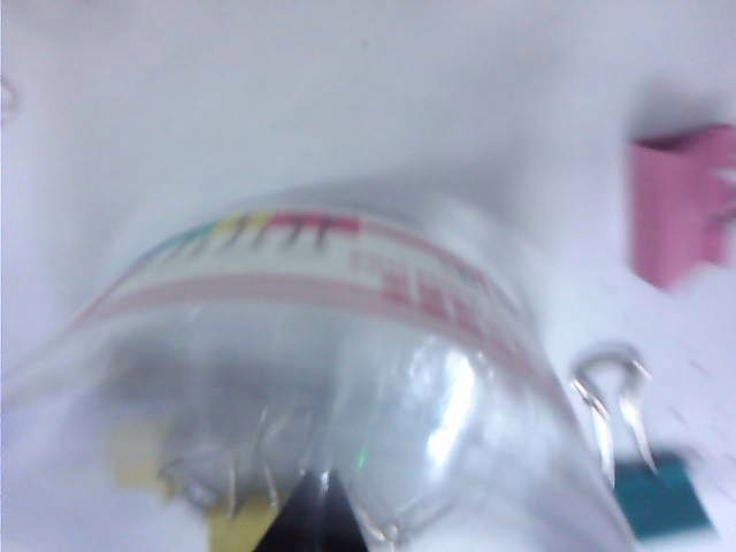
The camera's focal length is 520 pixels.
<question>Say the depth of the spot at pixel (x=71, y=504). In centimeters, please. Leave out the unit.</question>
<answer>13.4</answer>
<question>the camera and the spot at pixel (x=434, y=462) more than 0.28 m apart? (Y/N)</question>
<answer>N.</answer>
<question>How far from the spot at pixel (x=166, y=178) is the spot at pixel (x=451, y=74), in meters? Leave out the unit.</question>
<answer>0.055</answer>
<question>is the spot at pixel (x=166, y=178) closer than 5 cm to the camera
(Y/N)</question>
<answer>N.</answer>
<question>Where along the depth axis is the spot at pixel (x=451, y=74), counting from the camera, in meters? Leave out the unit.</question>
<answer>0.088</answer>
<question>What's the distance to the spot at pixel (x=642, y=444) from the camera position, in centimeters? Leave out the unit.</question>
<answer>12.3</answer>
